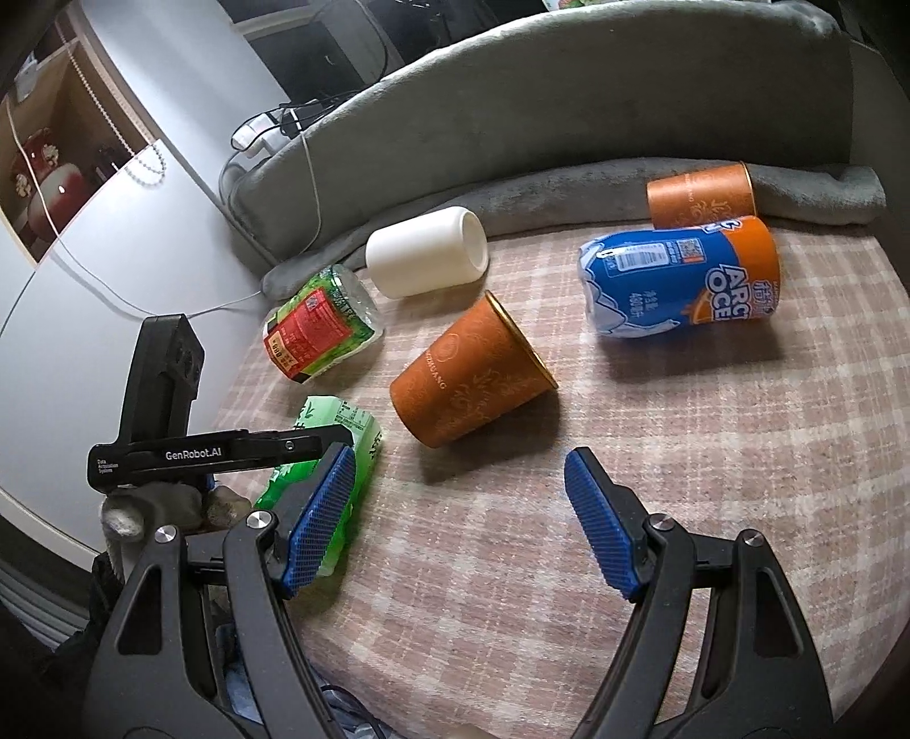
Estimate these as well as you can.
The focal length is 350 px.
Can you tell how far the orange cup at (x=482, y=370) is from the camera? 182 millimeters
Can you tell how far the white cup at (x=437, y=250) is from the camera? 282 millimeters
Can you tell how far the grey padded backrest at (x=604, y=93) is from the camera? 216 millimeters
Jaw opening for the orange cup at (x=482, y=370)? 55 millimeters
